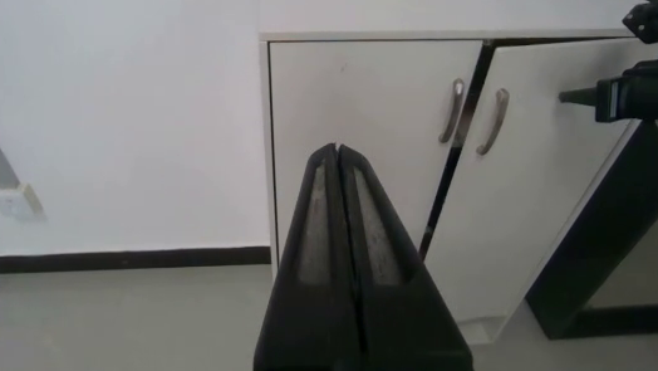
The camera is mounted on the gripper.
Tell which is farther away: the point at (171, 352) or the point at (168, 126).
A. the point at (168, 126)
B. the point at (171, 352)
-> B. the point at (171, 352)
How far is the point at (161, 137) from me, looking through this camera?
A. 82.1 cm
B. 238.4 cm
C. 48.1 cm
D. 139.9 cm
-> A. 82.1 cm
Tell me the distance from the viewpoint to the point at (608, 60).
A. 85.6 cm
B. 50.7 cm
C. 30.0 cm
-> B. 50.7 cm
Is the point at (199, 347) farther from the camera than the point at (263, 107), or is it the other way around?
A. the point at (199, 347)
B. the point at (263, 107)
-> A. the point at (199, 347)
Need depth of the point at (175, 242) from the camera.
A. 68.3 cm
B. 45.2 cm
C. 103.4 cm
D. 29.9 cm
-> C. 103.4 cm
